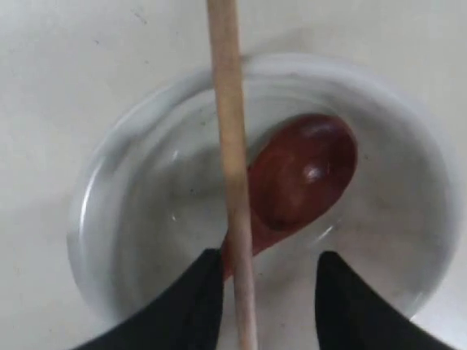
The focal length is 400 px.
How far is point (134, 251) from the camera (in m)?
0.155
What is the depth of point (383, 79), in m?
0.166
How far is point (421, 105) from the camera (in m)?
0.174
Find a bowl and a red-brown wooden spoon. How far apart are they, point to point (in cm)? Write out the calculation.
Bowl: pixel (149, 207), depth ≈ 16.4 cm
Red-brown wooden spoon: pixel (303, 171), depth ≈ 15.3 cm
Gap in the image plane ≈ 6.3 cm
Depth gap = 16.4 − 15.3 = 1.1 cm
Distance = √(gap in the image plane² + depth gap²) = √(6.3² + 1.1²) = 6.4 cm
